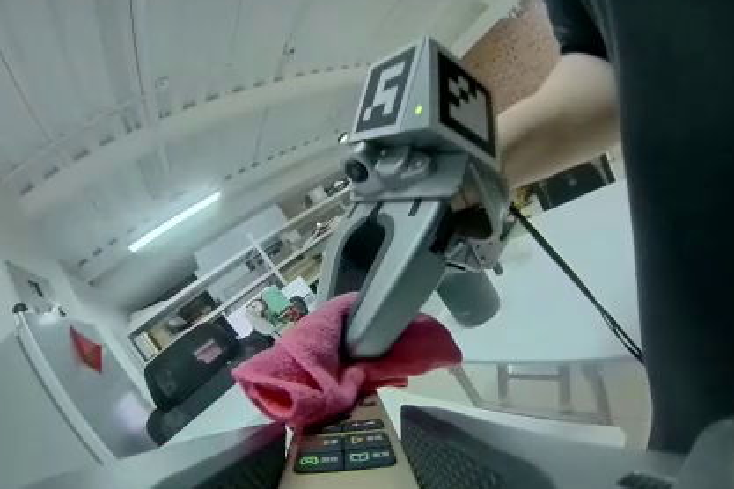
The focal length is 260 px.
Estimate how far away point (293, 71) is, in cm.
226.3
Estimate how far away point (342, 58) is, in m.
2.517
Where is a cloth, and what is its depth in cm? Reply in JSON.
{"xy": [300, 382], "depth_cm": 11.8}
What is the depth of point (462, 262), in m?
0.179
